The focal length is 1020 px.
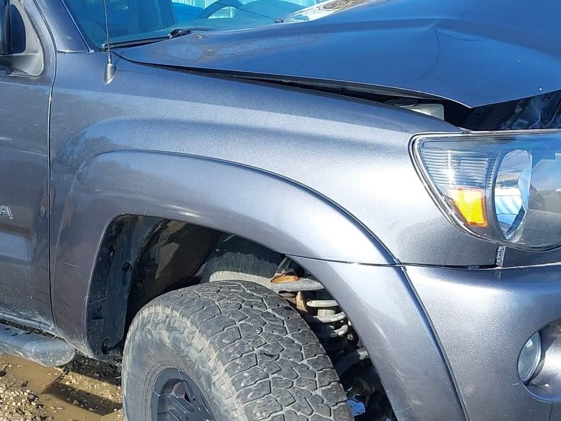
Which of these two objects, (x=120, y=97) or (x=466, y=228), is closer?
(x=466, y=228)

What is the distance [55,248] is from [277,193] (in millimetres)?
814

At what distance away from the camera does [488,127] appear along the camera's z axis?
8.44ft

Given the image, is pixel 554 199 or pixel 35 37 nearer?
pixel 554 199

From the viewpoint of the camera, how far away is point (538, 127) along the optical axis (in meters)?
2.85

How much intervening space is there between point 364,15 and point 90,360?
6.38 ft

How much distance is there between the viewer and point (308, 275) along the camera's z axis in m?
2.76

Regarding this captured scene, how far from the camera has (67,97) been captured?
2871mm

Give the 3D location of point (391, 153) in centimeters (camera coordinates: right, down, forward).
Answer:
(25, -13, 237)

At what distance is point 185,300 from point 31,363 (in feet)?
6.58

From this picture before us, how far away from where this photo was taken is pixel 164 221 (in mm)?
2794

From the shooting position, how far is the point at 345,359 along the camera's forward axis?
2.92m

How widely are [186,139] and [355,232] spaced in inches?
21.0

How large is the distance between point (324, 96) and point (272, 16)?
1130 mm

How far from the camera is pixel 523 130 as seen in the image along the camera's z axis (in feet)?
8.22

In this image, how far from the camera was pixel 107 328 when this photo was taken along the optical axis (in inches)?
119

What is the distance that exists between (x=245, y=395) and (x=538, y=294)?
2.37 ft

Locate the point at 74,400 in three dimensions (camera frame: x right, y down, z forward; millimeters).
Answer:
(-847, 784, 4103)

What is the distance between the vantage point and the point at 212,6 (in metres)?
3.50

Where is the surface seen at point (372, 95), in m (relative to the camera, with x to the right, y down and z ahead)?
(0.22, -0.28, 2.50)
